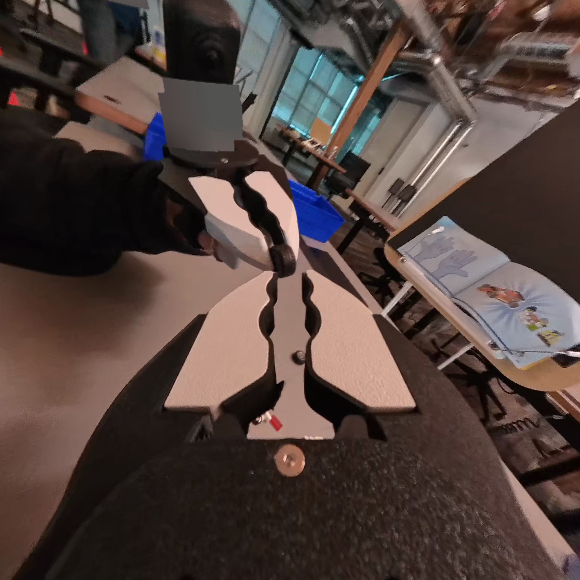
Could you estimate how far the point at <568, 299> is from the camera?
31.5 cm.

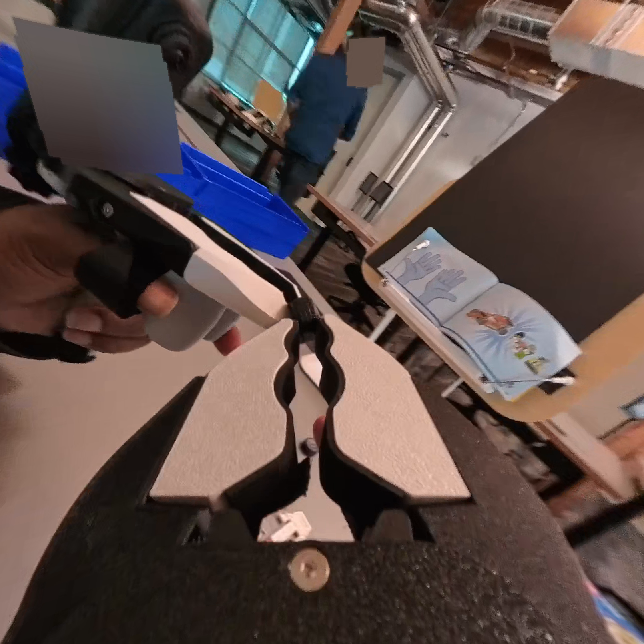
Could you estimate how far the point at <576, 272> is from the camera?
42.9 cm.

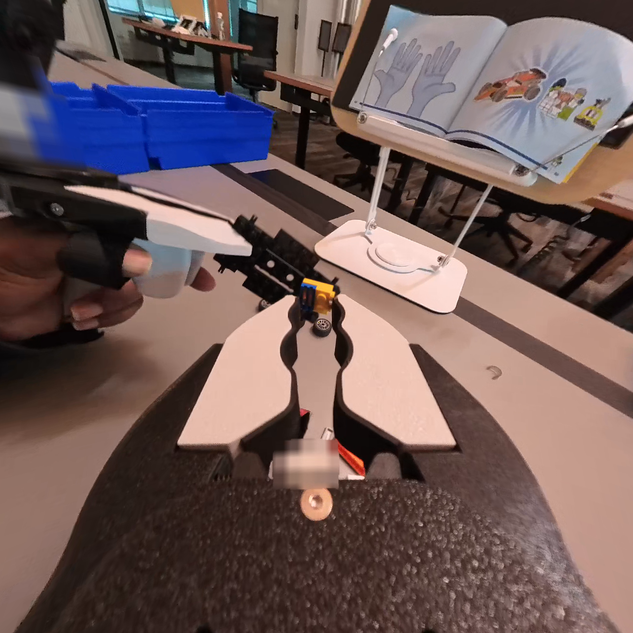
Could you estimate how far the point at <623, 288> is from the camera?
139.5 cm.

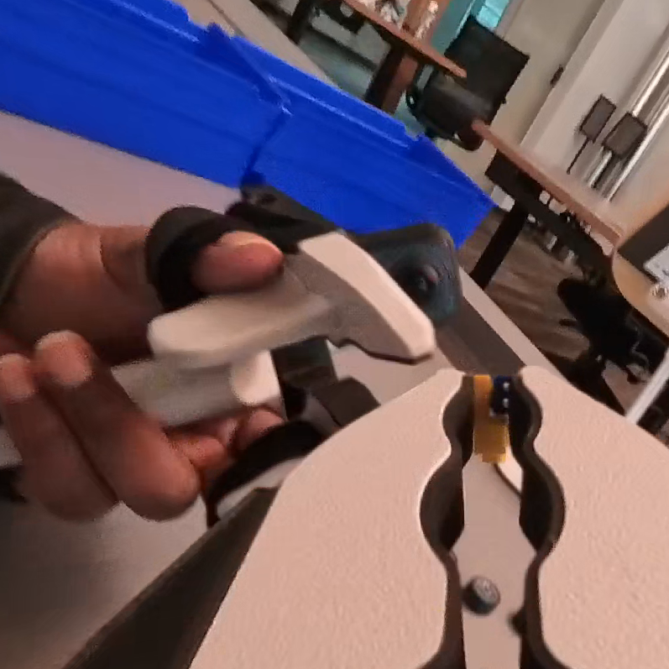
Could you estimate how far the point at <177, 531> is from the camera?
32.1 cm.

